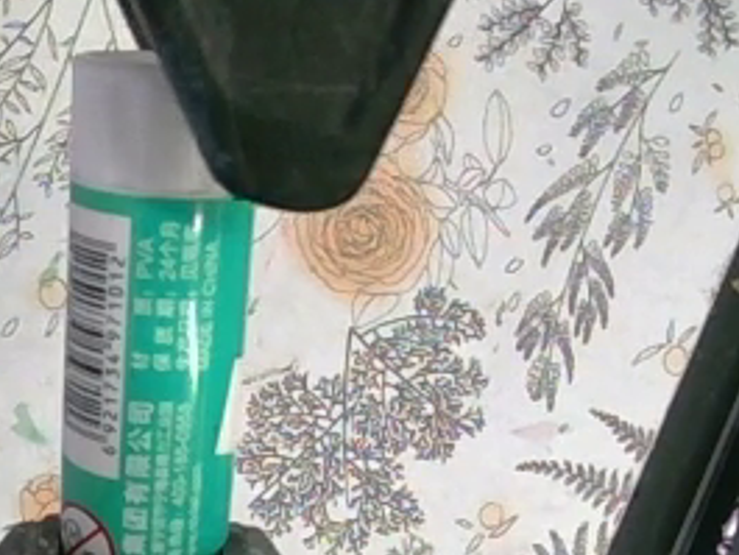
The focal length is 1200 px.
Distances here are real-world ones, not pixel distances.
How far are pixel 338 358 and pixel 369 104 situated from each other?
24.1 centimetres

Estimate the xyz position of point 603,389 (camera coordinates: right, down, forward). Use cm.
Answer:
(6.7, 3.3, 36.5)

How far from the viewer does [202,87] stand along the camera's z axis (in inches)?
3.78

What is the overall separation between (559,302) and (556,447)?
0.042m

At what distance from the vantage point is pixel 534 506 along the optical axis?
35.6 cm

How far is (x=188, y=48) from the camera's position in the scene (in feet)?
0.310

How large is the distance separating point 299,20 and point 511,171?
0.268 metres

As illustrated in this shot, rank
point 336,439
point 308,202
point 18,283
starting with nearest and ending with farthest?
point 308,202
point 18,283
point 336,439

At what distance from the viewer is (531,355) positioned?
359 millimetres

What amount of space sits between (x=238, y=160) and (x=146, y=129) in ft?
0.058

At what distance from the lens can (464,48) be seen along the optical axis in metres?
0.358

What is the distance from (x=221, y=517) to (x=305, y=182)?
1.78 inches

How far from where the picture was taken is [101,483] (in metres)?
0.122

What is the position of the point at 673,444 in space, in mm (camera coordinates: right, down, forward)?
(88, 51, 373)

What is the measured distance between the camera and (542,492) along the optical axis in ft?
1.171

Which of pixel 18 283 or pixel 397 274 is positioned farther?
pixel 397 274

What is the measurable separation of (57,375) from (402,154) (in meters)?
0.115

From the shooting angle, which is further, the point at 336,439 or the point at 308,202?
the point at 336,439

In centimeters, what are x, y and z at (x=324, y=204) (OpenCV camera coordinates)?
(-0.4, -0.6, 10.3)

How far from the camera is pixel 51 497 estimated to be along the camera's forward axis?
30.9cm

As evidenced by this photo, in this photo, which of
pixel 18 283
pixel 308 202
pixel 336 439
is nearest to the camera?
pixel 308 202

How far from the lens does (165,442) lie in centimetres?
12.1
